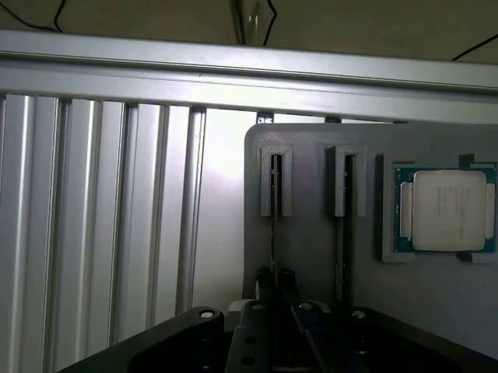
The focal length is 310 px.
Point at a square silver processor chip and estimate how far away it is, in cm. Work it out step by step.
Position in the image: (448, 210)
Endpoints: (449, 169), (449, 251)
Span in pixels = 251 − 169 = 82 px
True span ≈ 4.2 cm
Depth = focal length × true span / span in pixels = 310 × 4.2 / 82 = 15.9 cm
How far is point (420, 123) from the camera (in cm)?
17.2
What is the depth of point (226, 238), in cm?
17.8
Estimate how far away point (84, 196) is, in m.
0.18
